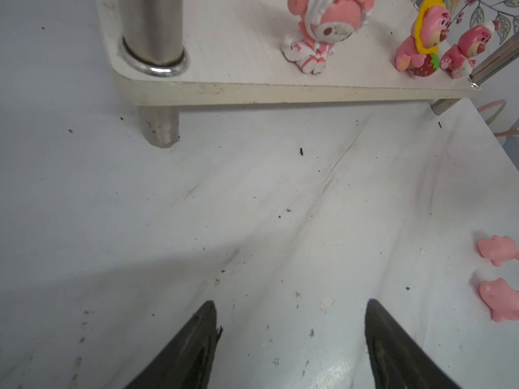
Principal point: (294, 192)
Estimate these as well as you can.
### how far away is the white-pink toy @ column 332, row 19 from the gripper's fingertips in x, y and z? use mm and camera axes x right, y forward, z up, measuring from the fingertips.
25, 35, 144

### With axes x right, y forward, z up, give the vector in mm that goes from the camera to the pink pig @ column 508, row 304.
230, 232, -115

